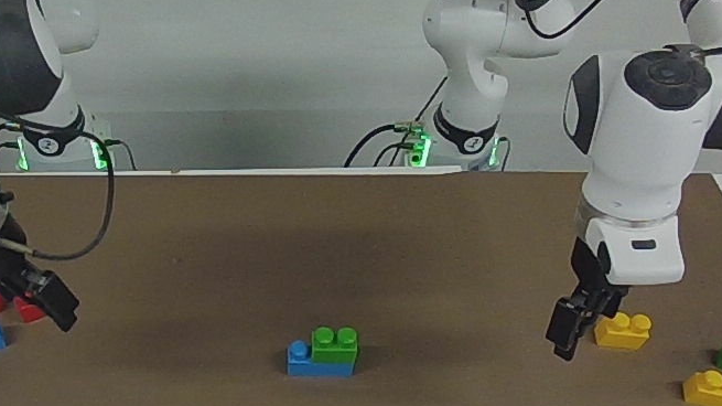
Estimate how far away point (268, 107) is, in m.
1.905
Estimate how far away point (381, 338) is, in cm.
104.2
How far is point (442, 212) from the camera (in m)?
1.199
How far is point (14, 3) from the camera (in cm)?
57.5
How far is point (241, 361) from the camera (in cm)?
101.4
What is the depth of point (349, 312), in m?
1.072
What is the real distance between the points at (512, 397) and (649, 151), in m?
0.481
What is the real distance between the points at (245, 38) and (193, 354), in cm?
103.2
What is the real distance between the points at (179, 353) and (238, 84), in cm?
106.1
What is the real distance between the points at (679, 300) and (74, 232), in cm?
100.5
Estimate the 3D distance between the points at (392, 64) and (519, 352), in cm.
106.2
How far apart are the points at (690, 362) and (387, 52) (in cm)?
110.5
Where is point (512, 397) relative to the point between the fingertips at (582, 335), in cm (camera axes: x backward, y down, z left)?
-16.5, 9.7, 2.6
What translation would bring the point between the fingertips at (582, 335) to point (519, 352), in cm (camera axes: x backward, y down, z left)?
-20.6, 3.5, -0.1
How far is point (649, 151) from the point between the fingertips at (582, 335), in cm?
29.4
